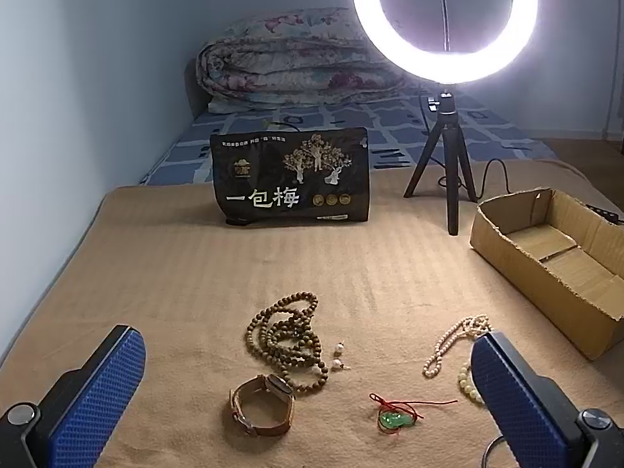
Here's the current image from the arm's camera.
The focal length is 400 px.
What would you say the width of the black printed bag is in mm? -> Around 131 millimeters, I'd say.
What would the black printed bag measure tip to tip in mm? -> About 236 millimeters, I think.
Determine whether the brown-strap watch or the black printed bag is closer to the camera. -> The brown-strap watch is closer.
Which sits closer to the camera, the tripod at (447, 125) or the green pendant, in this frame? -> Pretty sure it's the green pendant.
